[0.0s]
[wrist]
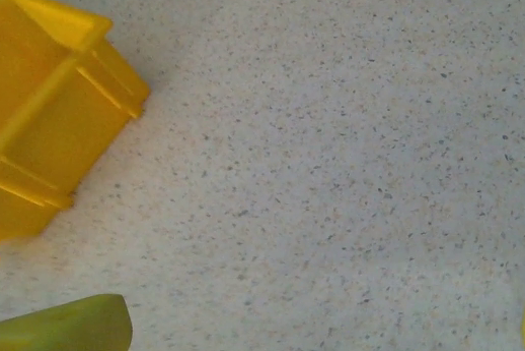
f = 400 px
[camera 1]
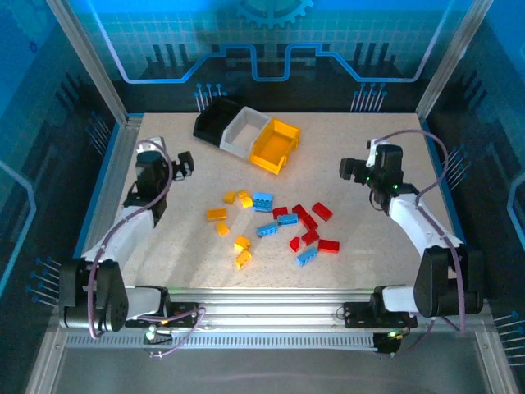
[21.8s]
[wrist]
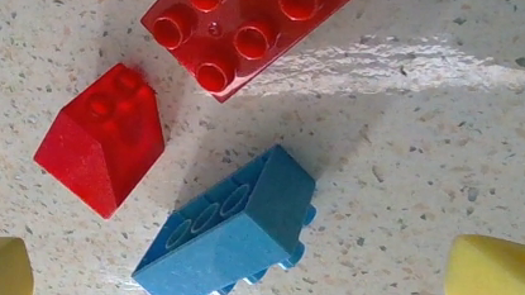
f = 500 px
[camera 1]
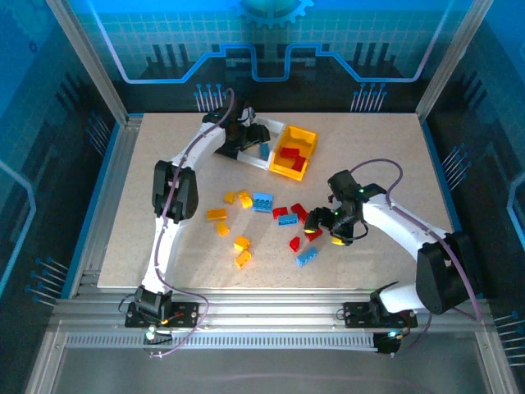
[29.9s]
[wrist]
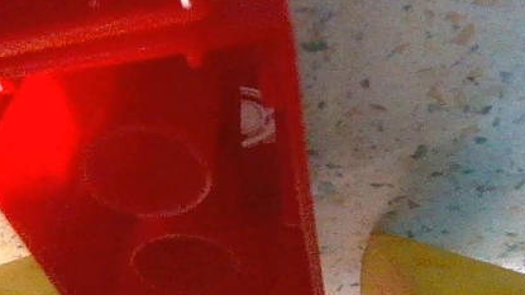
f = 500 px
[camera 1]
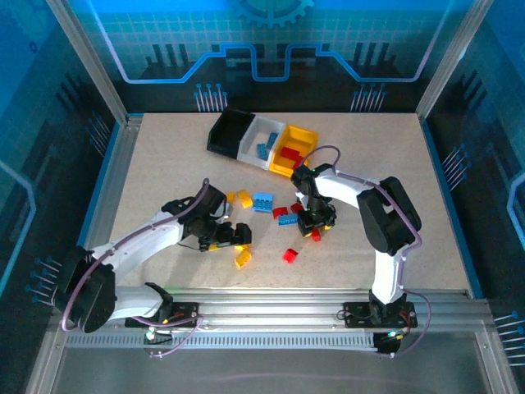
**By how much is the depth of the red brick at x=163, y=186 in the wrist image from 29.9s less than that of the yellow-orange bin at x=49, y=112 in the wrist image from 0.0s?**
21.3cm

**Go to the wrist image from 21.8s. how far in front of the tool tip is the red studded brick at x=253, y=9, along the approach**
4.4cm

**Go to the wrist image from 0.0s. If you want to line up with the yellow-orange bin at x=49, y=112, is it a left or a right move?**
left

